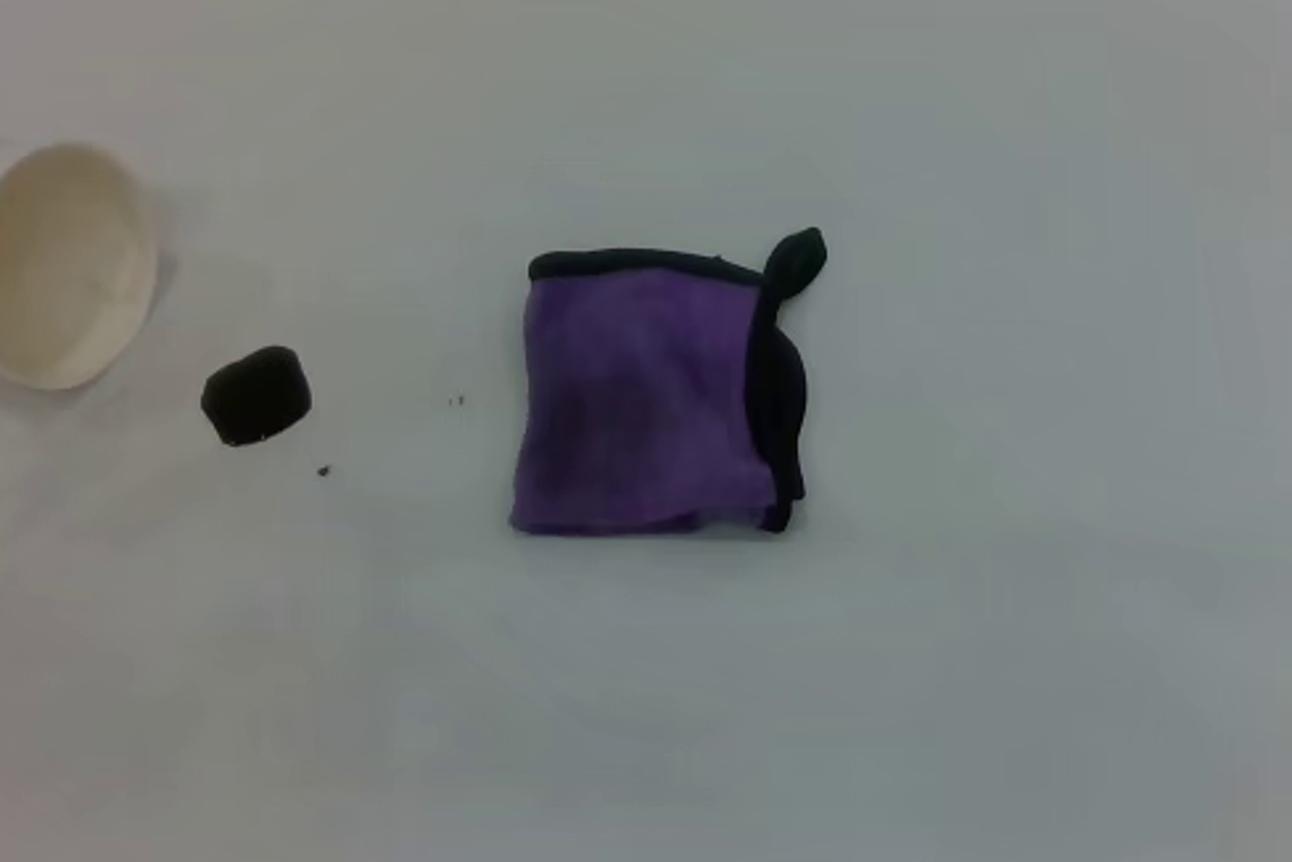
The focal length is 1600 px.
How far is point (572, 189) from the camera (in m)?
0.655
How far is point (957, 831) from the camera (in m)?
0.506
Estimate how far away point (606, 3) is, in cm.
71.4
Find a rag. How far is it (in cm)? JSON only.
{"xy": [659, 400], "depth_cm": 58.4}
